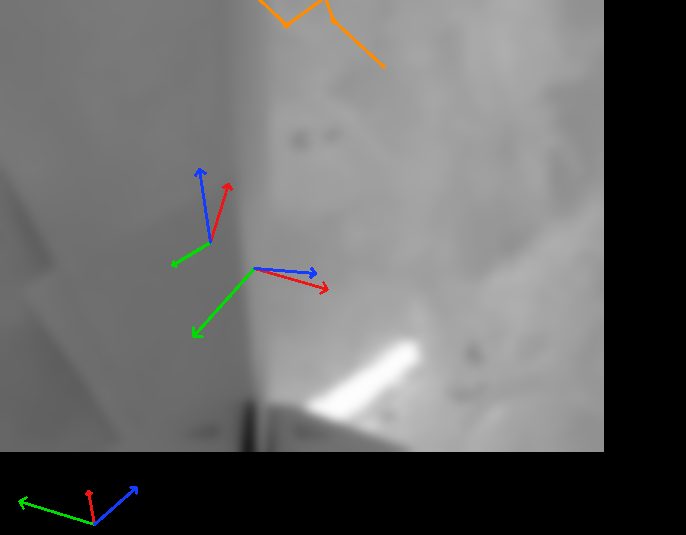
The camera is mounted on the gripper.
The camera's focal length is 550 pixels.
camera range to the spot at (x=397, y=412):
0.137 meters
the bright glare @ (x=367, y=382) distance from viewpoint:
0.135 meters
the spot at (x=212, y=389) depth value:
0.122 meters
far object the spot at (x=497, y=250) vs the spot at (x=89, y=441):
The spot at (x=497, y=250)
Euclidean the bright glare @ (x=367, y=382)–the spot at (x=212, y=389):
0.038 meters
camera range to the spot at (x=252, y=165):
0.130 meters
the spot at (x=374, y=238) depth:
0.138 meters
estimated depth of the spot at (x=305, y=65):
0.134 meters
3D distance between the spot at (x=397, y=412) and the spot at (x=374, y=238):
0.044 meters
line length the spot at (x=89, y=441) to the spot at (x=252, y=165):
0.071 meters
